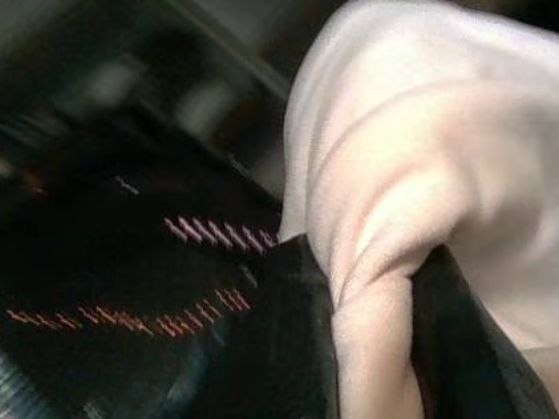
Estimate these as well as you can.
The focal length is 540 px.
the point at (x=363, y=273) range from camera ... 7 centimetres
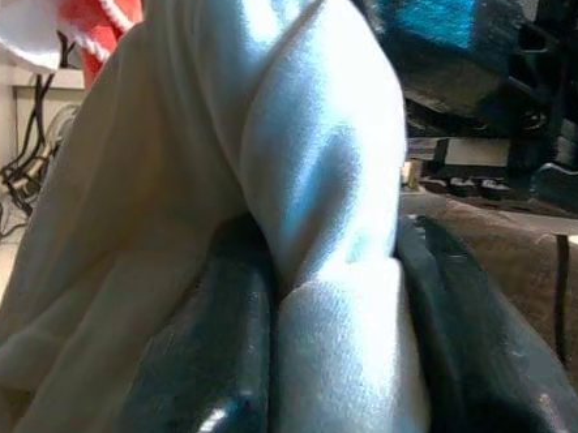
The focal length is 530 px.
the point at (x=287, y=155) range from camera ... 7 centimetres
